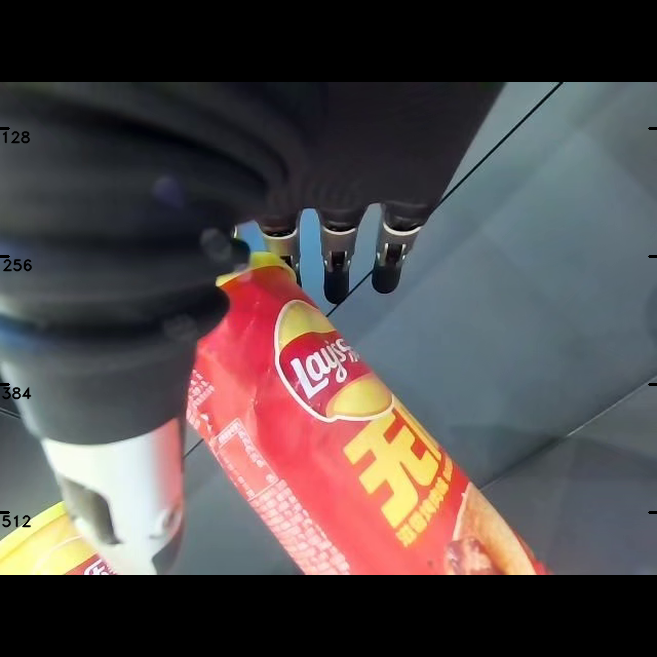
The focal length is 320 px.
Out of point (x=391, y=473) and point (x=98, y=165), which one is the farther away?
Point (x=391, y=473)
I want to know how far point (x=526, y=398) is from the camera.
~0.271 m
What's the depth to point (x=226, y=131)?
~0.046 m
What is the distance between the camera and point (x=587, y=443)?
~0.255 m
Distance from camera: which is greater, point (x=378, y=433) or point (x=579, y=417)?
Point (x=579, y=417)
